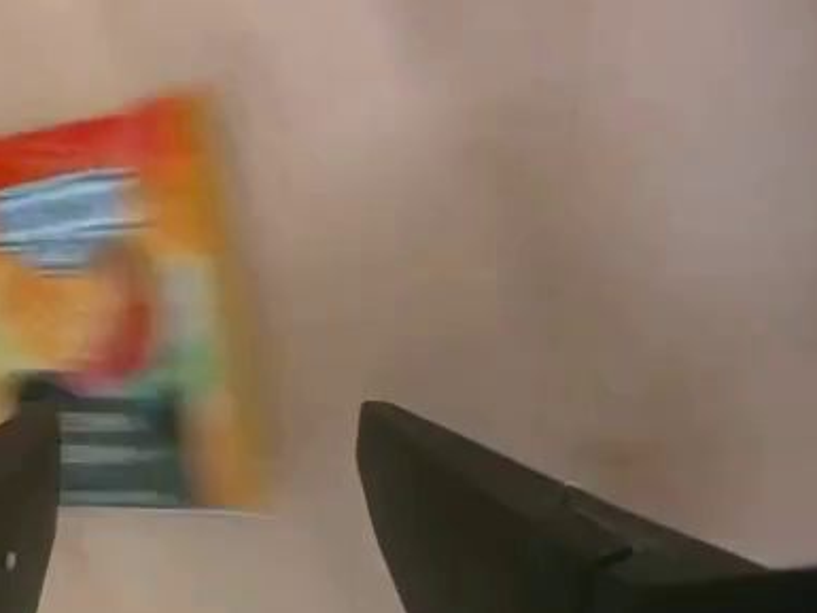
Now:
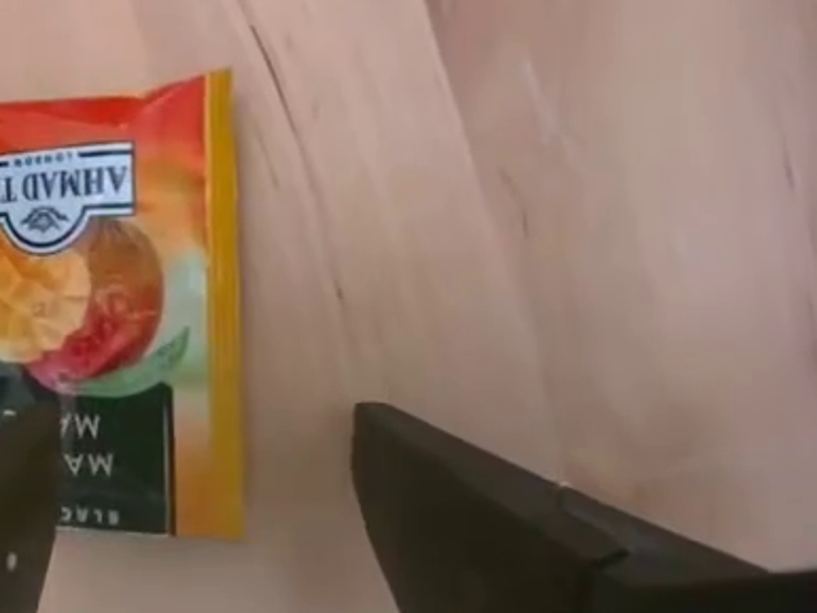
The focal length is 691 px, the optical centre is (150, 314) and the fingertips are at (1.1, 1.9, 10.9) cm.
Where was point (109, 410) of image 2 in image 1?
[131, 409]
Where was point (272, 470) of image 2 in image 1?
[291, 453]
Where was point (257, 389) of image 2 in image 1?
[266, 380]
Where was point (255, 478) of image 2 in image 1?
[276, 461]
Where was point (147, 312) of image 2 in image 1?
[156, 322]
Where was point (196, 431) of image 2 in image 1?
[210, 423]
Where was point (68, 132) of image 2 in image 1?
[63, 163]
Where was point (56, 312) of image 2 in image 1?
[71, 326]
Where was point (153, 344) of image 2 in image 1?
[163, 349]
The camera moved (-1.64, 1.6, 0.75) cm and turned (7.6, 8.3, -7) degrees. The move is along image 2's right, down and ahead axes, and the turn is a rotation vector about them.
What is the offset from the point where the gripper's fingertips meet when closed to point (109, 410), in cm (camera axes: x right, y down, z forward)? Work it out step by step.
Match in image 1: (131, 409)
Lens distortion: small
Corrected for the turn = (131, 409) rotated by (-7.6, -8.3, 7) degrees = (10, 497)
Shift in x = 10 - 109 = -99 px
Pixels from centre = 10 - 150 = -140 px
Depth = (focal length * move right - pixels from centre * move ahead) / shift = (691 * (-1.64) - (-140) * 0.75) / (-99) = (-1133.24 - (-105)) / (-99) = -1028.24 / (-99) = 10.4 cm
Right of the camera = (x - centre x) * depth / focal length = (109 - 150) * 10.4 / 691 = -0.6 cm
Down from the camera = (y - centre y) * depth / focal length = (410 - 314) * 10.4 / 691 = 1.4 cm
From the fingertips = (right, down, depth) - fingertips = (-0.6, 1.4, 10.4) - (1.1, 1.9, 10.9) = (-1.7, -0.5, -0.5) cm
Between the fingers? yes
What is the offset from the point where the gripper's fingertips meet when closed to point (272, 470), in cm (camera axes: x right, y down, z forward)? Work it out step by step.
Match in image 1: (291, 453)
Lens distortion: small
Corrected for the turn = (291, 453) rotated by (-7.6, -8.3, 7) degrees = (169, 559)
Shift in x = 169 - 272 = -103 px
Pixels from centre = 169 - 150 = 19 px
Depth = (focal length * move right - pixels from centre * move ahead) / shift = (691 * (-1.64) - 19 * 0.75) / (-103) = (-1133.24 - 14.25) / (-103) = -1147.49 / (-103) = 11.1 cm
Right of the camera = (x - centre x) * depth / focal length = (272 - 150) * 11.1 / 691 = 2.0 cm
Down from the camera = (y - centre y) * depth / focal length = (470 - 314) * 11.1 / 691 = 2.5 cm
From the fingertips = (right, down, depth) - fingertips = (2.0, 2.5, 11.1) - (1.1, 1.9, 10.9) = (0.9, 0.6, 0.2) cm
Between the fingers? yes
